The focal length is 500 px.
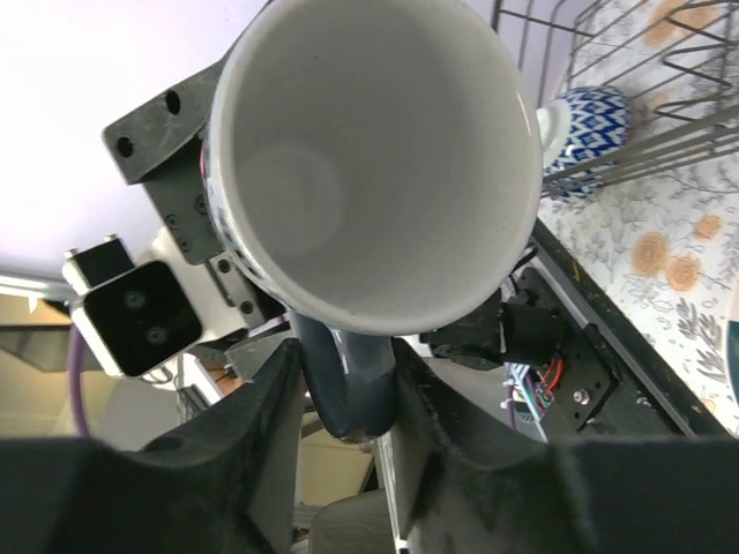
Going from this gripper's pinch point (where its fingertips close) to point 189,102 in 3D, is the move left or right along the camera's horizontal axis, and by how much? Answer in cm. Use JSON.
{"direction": "left", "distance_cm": 5.1}

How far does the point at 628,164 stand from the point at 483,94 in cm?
42.7

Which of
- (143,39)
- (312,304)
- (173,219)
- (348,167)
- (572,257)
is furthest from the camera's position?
(143,39)

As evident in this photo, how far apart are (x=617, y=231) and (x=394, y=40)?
439mm

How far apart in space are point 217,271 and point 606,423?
38.7 cm

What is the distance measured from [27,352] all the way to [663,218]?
825 millimetres

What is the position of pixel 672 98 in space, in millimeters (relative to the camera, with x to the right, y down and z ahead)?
(262, -154, 441)

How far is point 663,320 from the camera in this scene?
0.41 meters

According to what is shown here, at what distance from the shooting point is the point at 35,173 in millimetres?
679

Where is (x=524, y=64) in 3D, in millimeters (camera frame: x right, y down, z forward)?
(207, -286, 679)

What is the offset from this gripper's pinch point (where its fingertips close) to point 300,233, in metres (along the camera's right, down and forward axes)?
(-0.014, -0.033, -0.002)

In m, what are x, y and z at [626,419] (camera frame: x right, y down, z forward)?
(0.217, 0.121, 0.428)

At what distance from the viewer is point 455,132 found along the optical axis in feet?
0.40

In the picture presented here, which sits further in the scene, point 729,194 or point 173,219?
point 729,194

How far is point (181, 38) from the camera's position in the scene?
609 millimetres

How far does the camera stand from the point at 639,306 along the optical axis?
0.44 metres

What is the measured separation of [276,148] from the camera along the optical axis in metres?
0.14

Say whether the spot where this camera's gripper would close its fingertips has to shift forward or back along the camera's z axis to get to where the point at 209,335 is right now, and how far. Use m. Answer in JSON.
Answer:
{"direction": "forward", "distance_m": 0.076}

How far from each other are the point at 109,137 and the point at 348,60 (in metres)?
0.11

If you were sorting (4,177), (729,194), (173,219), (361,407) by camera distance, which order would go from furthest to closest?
(4,177)
(729,194)
(173,219)
(361,407)

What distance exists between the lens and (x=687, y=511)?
0.101 ft

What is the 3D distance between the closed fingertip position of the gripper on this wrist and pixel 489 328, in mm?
343

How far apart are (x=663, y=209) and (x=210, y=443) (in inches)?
18.05

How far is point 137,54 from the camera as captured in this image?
613 mm

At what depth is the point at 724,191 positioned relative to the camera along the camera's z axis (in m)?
0.38

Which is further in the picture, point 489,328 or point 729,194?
point 489,328

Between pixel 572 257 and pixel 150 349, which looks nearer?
pixel 150 349
